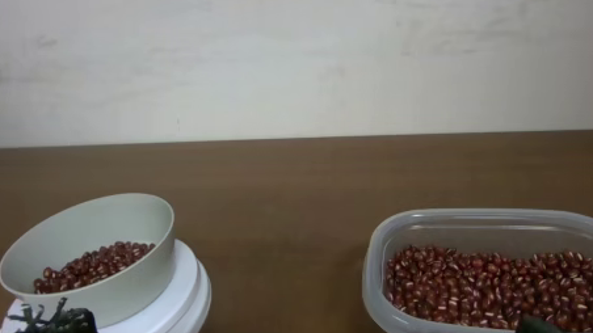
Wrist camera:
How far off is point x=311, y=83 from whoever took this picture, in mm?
614 millimeters.
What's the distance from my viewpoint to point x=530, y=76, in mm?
The camera is 549 millimeters from point x=530, y=76.
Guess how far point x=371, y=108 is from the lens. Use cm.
61.2 centimeters, roughly.
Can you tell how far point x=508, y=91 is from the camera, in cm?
Approximately 56.3 centimeters.
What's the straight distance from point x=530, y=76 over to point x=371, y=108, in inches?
Roughly 8.3 inches in a straight line.
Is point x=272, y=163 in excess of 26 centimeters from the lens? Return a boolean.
True
